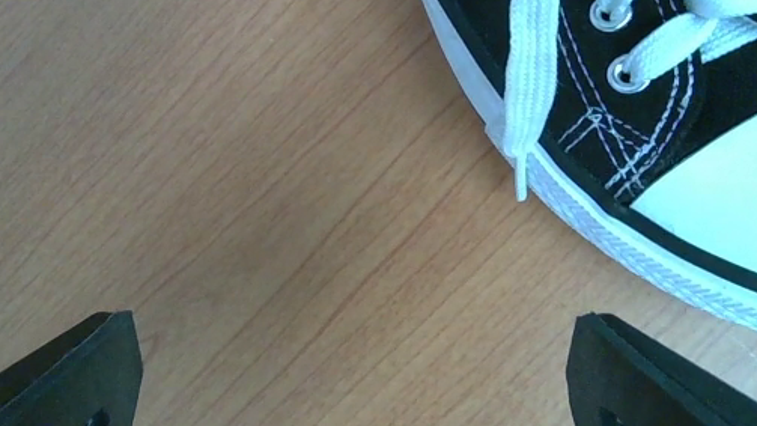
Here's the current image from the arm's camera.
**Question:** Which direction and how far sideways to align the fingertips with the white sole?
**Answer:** From here, 8.0 centimeters to the right.

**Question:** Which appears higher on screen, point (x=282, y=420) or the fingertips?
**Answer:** In the frame, the fingertips appear higher than point (x=282, y=420).

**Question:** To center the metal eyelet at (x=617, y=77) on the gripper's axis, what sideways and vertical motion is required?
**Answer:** In the tool frame, pointing the fingers straight at the metal eyelet at (x=617, y=77) calls for a shift of 6.2 centimeters to the right and 2.6 centimeters up.

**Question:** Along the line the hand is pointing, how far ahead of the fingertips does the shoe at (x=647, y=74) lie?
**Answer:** About 5.5 centimeters, forward only.

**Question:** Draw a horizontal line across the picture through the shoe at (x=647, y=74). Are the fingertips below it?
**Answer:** Yes.

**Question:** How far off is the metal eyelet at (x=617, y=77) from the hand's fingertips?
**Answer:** About 9.0 centimeters straight-line.

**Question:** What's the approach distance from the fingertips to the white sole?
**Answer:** Around 3.5 centimeters forward.

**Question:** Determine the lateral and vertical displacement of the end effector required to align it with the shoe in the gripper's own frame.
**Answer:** 6.7 centimeters to the right and 2.8 centimeters up, roughly.

